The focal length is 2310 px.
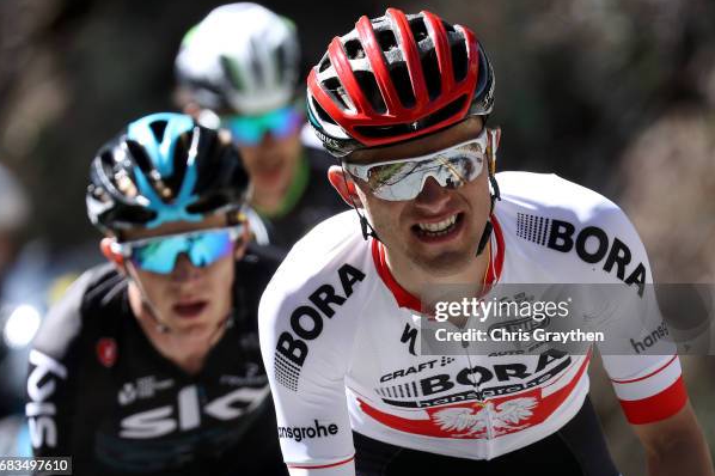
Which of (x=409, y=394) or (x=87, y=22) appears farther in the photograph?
(x=87, y=22)

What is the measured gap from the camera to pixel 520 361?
7028 millimetres

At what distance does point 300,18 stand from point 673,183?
8872mm

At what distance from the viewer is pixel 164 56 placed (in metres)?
24.9

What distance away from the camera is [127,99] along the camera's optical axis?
25357mm

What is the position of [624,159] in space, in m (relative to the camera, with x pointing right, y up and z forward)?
(1.94, 0.57, 16.78)

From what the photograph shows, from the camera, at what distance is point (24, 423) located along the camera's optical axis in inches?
443

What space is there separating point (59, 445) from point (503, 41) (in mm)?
11685

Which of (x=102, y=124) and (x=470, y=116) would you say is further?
(x=102, y=124)

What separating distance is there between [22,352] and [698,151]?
5.21 metres

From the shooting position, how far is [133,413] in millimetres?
9179

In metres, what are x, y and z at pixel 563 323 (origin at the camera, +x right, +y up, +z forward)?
(0.62, -0.26, 6.98)

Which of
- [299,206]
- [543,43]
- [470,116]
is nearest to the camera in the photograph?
[470,116]

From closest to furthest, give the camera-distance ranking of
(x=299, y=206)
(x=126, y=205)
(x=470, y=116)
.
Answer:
(x=470, y=116) → (x=126, y=205) → (x=299, y=206)

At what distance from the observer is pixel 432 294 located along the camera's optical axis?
271 inches

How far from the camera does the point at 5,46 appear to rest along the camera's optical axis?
28371 mm

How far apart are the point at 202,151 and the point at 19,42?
1955 cm

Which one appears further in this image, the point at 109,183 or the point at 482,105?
the point at 109,183

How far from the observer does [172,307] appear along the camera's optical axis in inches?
351

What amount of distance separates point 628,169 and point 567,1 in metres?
3.14

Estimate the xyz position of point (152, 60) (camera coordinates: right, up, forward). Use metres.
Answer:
(-2.22, 1.92, 24.97)

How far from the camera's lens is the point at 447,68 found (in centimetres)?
656

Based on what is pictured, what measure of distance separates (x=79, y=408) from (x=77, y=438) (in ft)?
0.38
